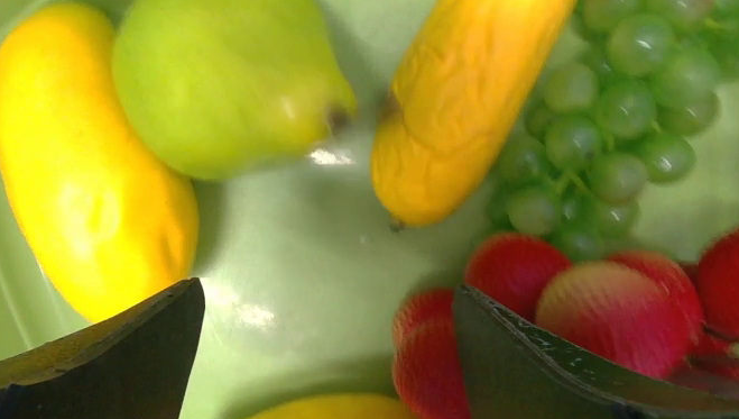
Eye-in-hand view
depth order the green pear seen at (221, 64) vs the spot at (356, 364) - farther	the spot at (356, 364)
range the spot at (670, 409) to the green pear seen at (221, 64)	12.9 cm
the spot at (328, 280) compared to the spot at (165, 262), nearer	the spot at (165, 262)
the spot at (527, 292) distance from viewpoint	15.8 cm
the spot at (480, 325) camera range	11.8 cm
